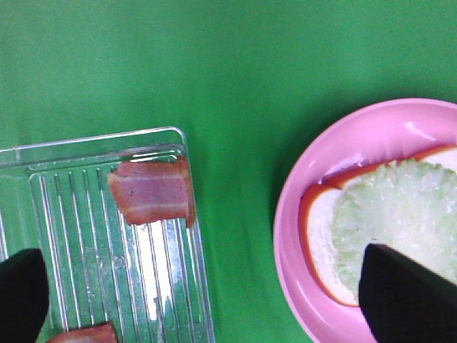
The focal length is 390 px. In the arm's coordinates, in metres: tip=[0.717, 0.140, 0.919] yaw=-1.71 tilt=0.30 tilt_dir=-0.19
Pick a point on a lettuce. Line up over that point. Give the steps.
Lettuce: pixel (394, 213)
Spot straight below the gripper: (195, 197)
Error right in the picture: about 0.146 m
Error up in the picture: about -0.008 m
Picture right, in the arm's axes = (cos(yaw), sin(yaw)) = (cos(-1.71), sin(-1.71)) = (-0.139, -0.990)
Picture up, in the arm's axes = (-sin(yaw), cos(yaw)) = (0.990, -0.139)
Move = error right * picture right + error up * picture up = 0.146 * (-0.139, -0.990) + (-0.008) * (0.990, -0.139) = (-0.028, -0.143) m
Target = tip + move = (0.717, 0.140) + (-0.028, -0.143) = (0.689, -0.003) m
Length of the move = sqrt((-0.028)^2 + (-0.143)^2) = 0.146 m
Lined up before moving (within 0.02 m)? 0.146 >= 0.02, so no
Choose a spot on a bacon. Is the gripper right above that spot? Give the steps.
Bacon: pixel (152, 191)
Spot straight below the gripper: (195, 197)
Error right in the picture: about -0.034 m
Error up in the picture: about 0.003 m
Picture right, in the arm's axes = (cos(yaw), sin(yaw)) = (cos(-1.71), sin(-1.71)) = (-0.139, -0.990)
Picture up, in the arm's axes = (-sin(yaw), cos(yaw)) = (0.990, -0.139)
Move = error right * picture right + error up * picture up = -0.034 * (-0.139, -0.990) + 0.003 * (0.990, -0.139) = (0.008, 0.033) m
Target = tip + move = (0.717, 0.140) + (0.008, 0.033) = (0.725, 0.173) m
Length of the move = sqrt(0.008^2 + 0.033^2) = 0.034 m
Lined up (within 0.02 m)? 0.034 >= 0.02, so no
